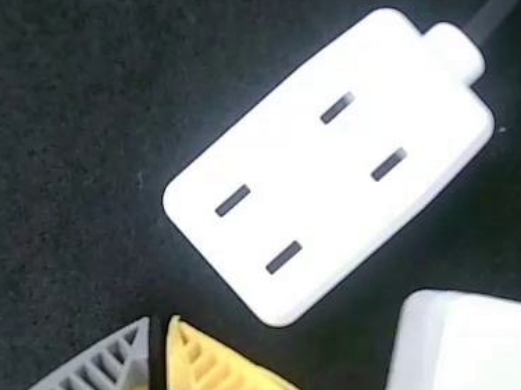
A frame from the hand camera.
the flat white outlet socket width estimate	1 inch
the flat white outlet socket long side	2 inches
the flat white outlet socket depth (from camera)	4 inches
